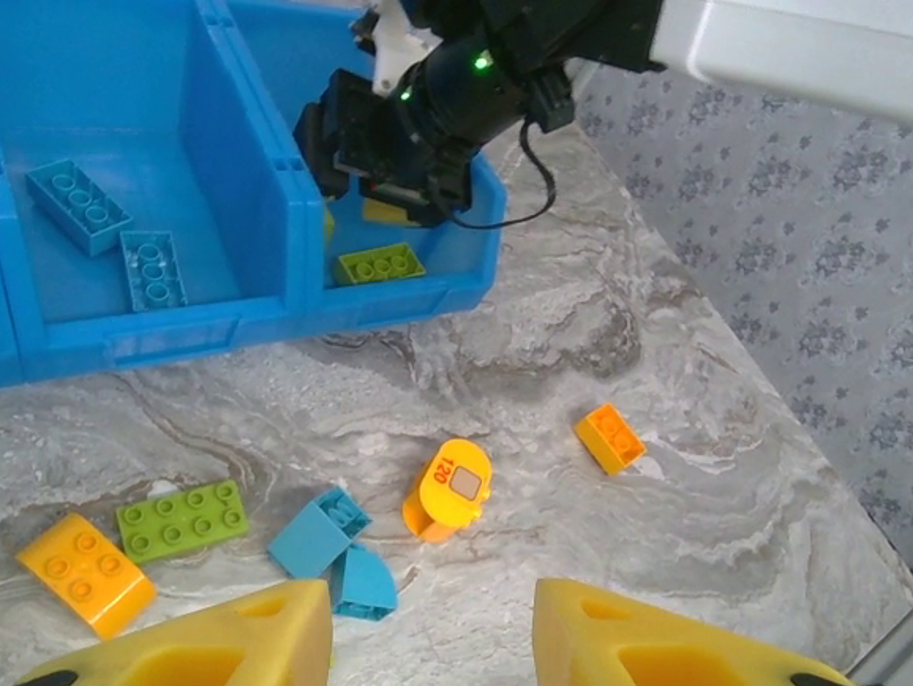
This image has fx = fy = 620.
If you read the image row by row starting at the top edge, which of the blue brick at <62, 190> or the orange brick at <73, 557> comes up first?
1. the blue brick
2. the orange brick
1.
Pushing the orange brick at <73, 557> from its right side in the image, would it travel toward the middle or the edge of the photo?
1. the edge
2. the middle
1.
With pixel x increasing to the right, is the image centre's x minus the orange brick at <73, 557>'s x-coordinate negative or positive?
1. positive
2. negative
1.
